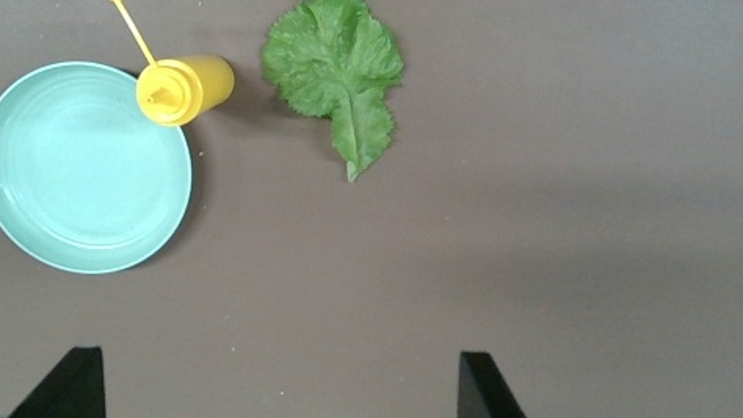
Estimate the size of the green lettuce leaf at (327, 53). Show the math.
Real size ≈ 14.2 cm
Endpoints: (292, 10), (391, 131)
Apparent size = sqrt((391 - 292)^2 + (131 - 10)^2) = 156 px
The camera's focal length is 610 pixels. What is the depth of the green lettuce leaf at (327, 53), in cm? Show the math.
Distance from the camera = focal length * real size / apparent size = 610 * 14.2 / 156 = 55.5 cm
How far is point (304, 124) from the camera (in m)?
0.567
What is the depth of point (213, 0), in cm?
55.1
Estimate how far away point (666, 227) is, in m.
0.572
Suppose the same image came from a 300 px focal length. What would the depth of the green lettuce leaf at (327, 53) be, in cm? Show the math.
Distance from the camera = focal length * real size / apparent size = 300 * 14.2 / 156 = 27.3 cm
